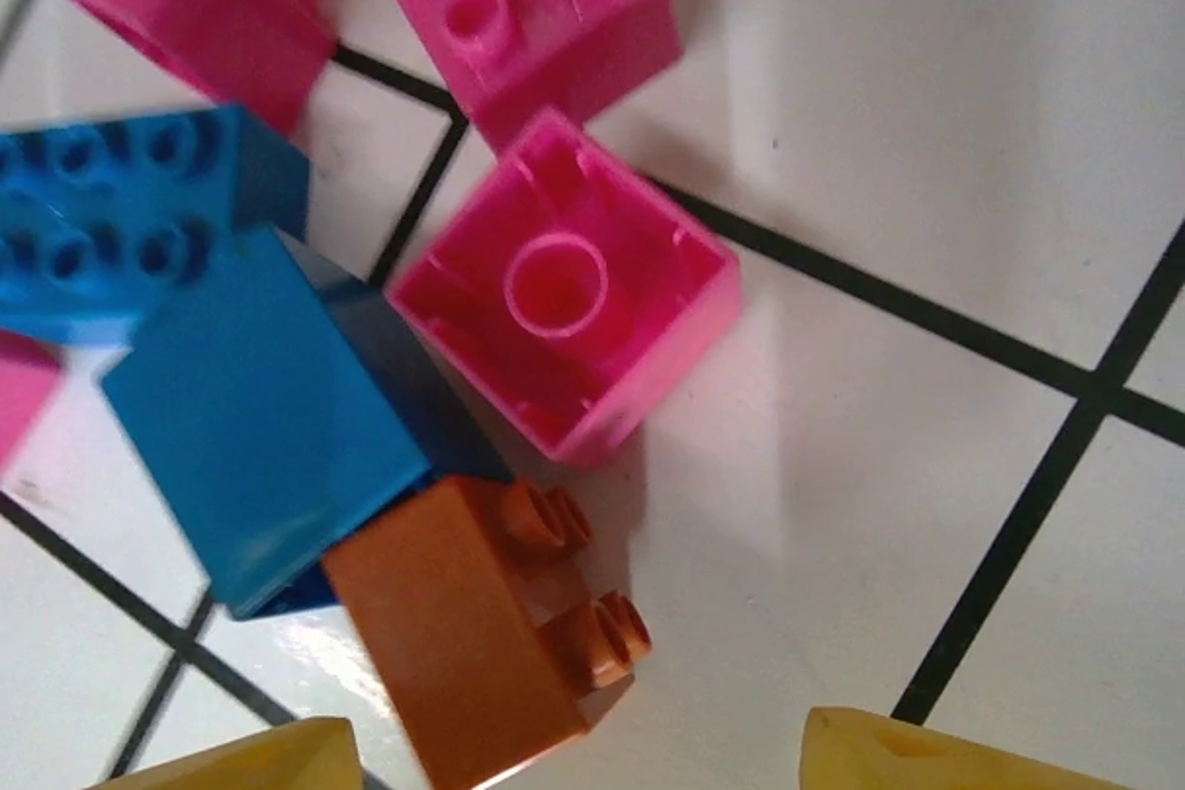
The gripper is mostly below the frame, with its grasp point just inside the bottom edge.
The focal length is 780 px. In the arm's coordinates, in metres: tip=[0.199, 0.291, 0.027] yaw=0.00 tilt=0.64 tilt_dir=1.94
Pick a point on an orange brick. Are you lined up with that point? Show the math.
Orange brick: pixel (501, 658)
Where the gripper would land, going straight down: (575, 754)
Offset right in the picture ≈ -0.004 m
Offset up in the picture ≈ 0.013 m
Picture right, in the arm's axes = (cos(yaw), sin(yaw)) = (cos(0.00), sin(0.00)) = (1.000, 0.000)
Picture up, in the arm's axes = (-sin(yaw), cos(yaw)) = (0.000, 1.000)
Move = offset right × picture right + offset up × picture up = -0.004 × (1.000, 0.000) + 0.013 × (0.000, 1.000) = (-0.004, 0.013) m
New position = tip + move = (0.199, 0.291) + (-0.004, 0.013) = (0.195, 0.304) m
Distance to move = √((-0.004)² + 0.013²) = 0.014 m
Lined up (within 0.02 m)? 0.014 < 0.02, so yes
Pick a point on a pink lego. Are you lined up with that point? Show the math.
Pink lego: pixel (573, 294)
Where the gripper would land, going straight down: (575, 754)
Offset right in the picture ≈ 0.001 m
Offset up in the picture ≈ 0.058 m
Picture right, in the arm's axes = (cos(yaw), sin(yaw)) = (cos(0.00), sin(0.00)) = (1.000, 0.000)
Picture up, in the arm's axes = (-sin(yaw), cos(yaw)) = (0.000, 1.000)
Move = offset right × picture right + offset up × picture up = 0.001 × (1.000, 0.000) + 0.058 × (0.000, 1.000) = (0.001, 0.058) m
New position = tip + move = (0.199, 0.291) + (0.001, 0.058) = (0.200, 0.349) m
Distance to move = √(0.001² + 0.058²) = 0.058 m
Lined up (within 0.02 m)? 0.058 ≥ 0.02, so no
